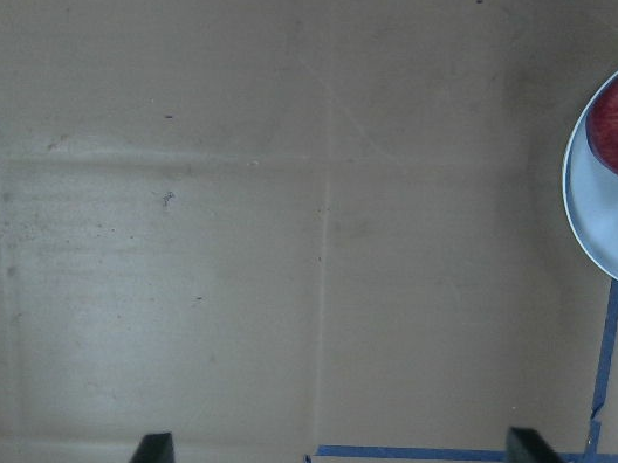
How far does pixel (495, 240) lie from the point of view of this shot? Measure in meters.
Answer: The image puts pixel (495, 240) at a depth of 0.423 metres.
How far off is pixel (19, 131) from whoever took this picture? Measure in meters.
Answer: Pixel (19, 131) is at a depth of 0.405 metres.
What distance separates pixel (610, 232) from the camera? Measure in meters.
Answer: In this image, the depth of pixel (610, 232) is roughly 0.416 metres.
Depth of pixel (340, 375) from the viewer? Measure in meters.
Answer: Pixel (340, 375) appears at a camera distance of 0.440 metres.
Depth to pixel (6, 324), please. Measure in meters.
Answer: Measured from the camera, pixel (6, 324) is 0.430 metres away.
